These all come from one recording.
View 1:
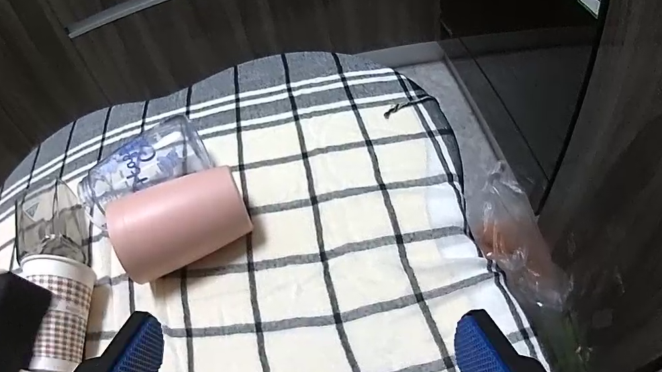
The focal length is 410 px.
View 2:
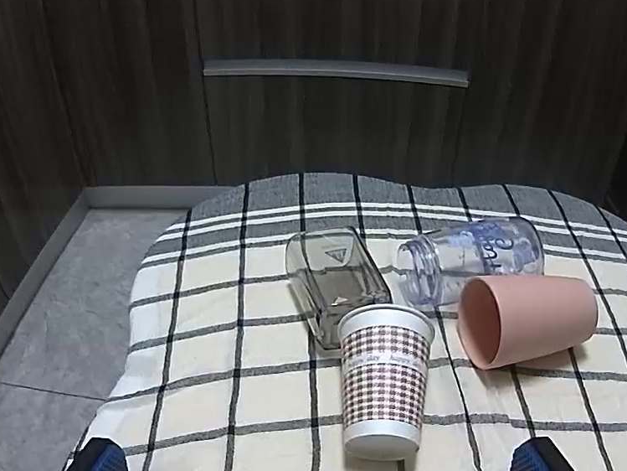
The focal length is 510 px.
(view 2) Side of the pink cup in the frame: right.
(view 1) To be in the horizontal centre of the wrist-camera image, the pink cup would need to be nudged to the right.
